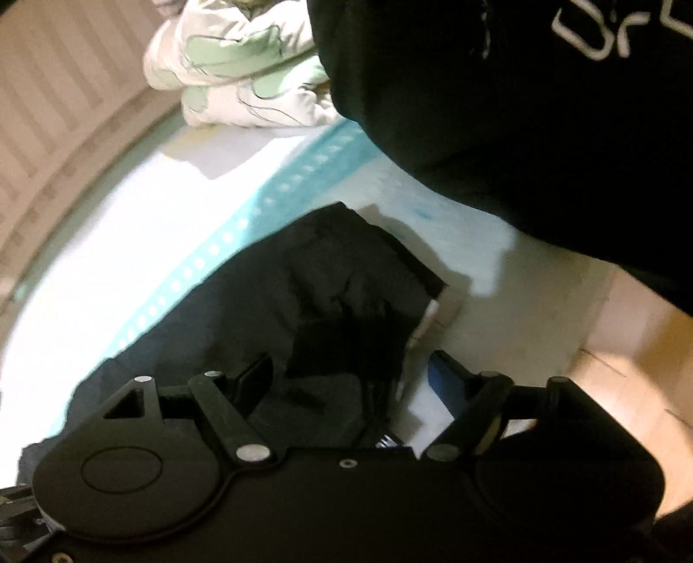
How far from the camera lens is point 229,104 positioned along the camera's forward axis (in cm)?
40.9

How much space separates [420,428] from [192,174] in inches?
19.99

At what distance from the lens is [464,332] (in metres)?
0.15

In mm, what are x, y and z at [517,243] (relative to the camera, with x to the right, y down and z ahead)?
(95, -24, 164)

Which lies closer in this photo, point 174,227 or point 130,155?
point 174,227

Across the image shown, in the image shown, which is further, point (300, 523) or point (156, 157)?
point (156, 157)

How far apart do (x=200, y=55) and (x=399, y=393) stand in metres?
0.41

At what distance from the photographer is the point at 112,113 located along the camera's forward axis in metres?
0.86

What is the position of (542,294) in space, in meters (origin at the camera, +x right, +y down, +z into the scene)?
(0.098, 0.004, 0.142)

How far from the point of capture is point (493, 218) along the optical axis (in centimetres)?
18.1

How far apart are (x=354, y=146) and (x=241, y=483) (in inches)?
11.52

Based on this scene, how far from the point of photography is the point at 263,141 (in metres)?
0.41

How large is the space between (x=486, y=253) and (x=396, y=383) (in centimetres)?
8.8

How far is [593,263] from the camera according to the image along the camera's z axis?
0.449 ft

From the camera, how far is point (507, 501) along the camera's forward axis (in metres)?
0.04

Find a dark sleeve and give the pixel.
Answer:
[541,129]

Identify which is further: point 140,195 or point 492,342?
point 140,195

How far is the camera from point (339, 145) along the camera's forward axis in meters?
0.30
